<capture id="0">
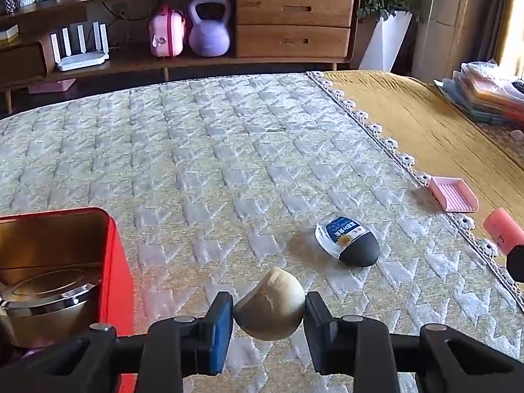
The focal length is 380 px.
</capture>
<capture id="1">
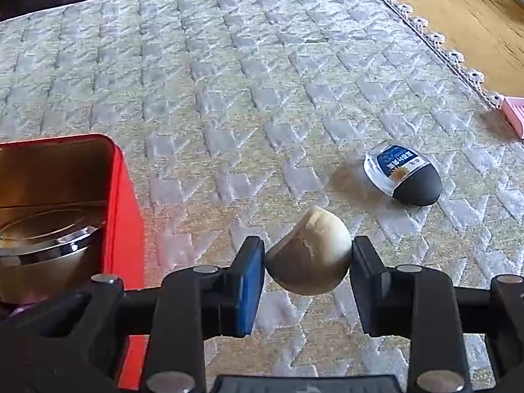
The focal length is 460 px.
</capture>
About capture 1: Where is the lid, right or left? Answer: left
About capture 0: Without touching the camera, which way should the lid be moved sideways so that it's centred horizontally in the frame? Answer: right
